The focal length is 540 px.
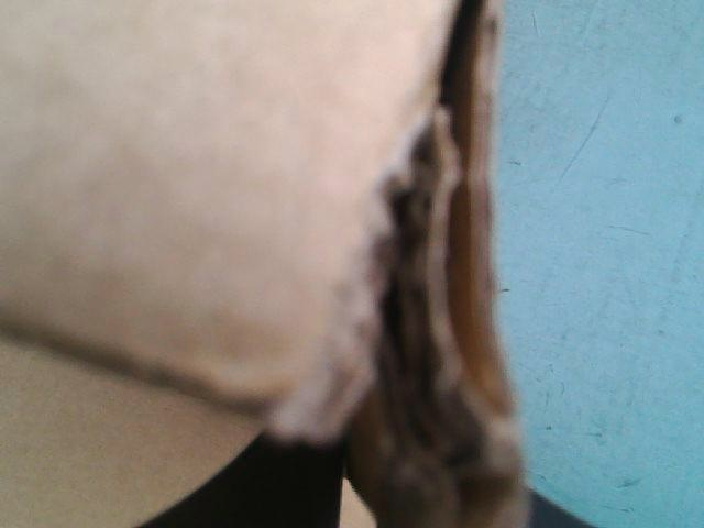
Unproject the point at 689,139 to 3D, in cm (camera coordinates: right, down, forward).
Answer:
(14.8, -4.3, 24.0)

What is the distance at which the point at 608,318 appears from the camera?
23.0cm

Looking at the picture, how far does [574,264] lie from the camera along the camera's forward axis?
233mm

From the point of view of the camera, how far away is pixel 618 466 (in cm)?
22.4

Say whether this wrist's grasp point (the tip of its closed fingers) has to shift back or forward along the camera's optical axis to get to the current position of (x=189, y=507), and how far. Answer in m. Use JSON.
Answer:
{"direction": "back", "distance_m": 0.061}

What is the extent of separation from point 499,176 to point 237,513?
20.0 centimetres

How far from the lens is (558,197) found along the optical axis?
236 mm

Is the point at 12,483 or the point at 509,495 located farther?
the point at 12,483

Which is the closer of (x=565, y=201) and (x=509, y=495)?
(x=509, y=495)

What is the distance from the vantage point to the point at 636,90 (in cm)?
24.2

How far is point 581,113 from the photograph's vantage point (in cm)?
24.0

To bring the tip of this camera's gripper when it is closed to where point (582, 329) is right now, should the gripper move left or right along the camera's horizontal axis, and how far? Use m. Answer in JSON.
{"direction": "right", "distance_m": 0.096}

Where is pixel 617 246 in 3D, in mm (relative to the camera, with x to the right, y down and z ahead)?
(114, 4, 234)

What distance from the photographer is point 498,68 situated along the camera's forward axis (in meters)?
0.242

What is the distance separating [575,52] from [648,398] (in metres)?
0.152

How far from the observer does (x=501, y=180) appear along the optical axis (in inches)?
9.31

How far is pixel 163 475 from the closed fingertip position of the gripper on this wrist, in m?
0.139

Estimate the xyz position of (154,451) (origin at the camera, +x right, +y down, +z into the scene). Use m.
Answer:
(-0.079, 0.086, 0.221)

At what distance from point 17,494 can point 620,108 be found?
29.9cm

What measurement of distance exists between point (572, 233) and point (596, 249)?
0.039 feet

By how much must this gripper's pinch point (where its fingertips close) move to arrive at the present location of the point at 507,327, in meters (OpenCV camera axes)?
(0.064, 0.005, 0.107)

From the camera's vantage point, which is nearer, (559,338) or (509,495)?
(509,495)

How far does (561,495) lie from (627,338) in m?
0.070

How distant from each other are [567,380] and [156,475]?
0.563 ft

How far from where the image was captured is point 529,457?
22.4cm
